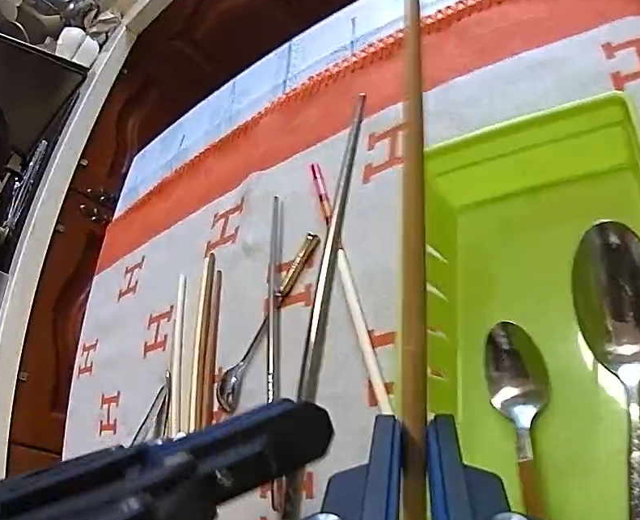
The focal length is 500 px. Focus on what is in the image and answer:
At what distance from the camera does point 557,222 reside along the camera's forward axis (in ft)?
0.738

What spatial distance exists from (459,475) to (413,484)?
0.065ft

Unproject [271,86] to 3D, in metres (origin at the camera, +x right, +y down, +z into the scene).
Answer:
(-0.056, -0.185, 0.506)

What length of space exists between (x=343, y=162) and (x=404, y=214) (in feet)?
0.682

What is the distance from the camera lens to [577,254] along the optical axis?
0.185 m

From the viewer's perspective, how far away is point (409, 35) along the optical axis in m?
0.178

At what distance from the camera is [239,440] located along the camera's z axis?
0.129 m

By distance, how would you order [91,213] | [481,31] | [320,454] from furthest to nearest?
[91,213]
[481,31]
[320,454]

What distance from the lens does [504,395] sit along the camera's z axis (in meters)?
0.197

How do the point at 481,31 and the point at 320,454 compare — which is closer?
the point at 320,454

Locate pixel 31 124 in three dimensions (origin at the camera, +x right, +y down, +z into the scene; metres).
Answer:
(-0.733, -0.345, 1.058)

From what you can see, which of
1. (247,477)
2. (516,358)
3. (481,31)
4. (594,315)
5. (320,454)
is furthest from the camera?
(481,31)

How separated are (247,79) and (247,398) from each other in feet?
1.275

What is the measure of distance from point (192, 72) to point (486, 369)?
102.4 centimetres

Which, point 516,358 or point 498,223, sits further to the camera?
point 498,223

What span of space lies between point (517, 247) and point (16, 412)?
0.653 meters

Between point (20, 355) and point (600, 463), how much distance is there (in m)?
0.689

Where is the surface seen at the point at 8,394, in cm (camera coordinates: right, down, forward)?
(-42.8, 16.4, 55.3)

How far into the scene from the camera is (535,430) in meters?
0.190

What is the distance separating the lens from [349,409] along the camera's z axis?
26.5cm

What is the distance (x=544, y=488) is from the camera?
0.176 m

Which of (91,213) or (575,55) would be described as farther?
(91,213)

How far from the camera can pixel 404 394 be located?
0.396 ft
